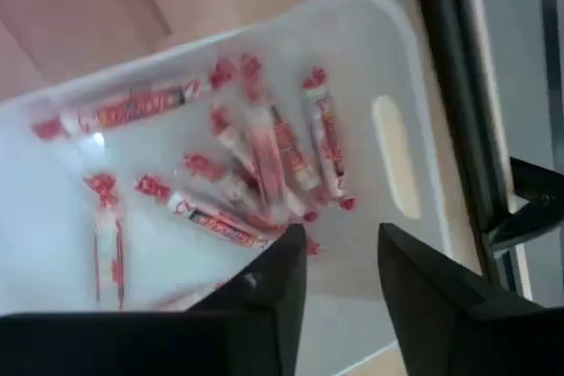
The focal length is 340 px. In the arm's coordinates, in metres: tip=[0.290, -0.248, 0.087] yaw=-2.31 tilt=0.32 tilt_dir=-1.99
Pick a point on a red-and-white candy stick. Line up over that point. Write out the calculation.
Red-and-white candy stick: pixel (110, 265)
Going straight down, the gripper lands at: (291, 178)
Gap right in the picture ≈ -0.094 m
Gap up in the picture ≈ -0.038 m
Picture right, in the arm's axes = (cos(yaw), sin(yaw)) = (cos(-2.31), sin(-2.31)) = (-0.674, -0.739)
Picture up, in the arm's axes = (-sin(yaw), cos(yaw)) = (0.739, -0.674)
Move = gap right × picture right + gap up × picture up = -0.094 × (-0.674, -0.739) + (-0.038) × (0.739, -0.674) = (0.035, 0.095) m
New position = tip + move = (0.290, -0.248) + (0.035, 0.095) = (0.325, -0.153) m
Length of the move = √(0.035² + 0.095²) = 0.101 m
Already lined up (within 0.02 m)? 0.101 ≥ 0.02, so no
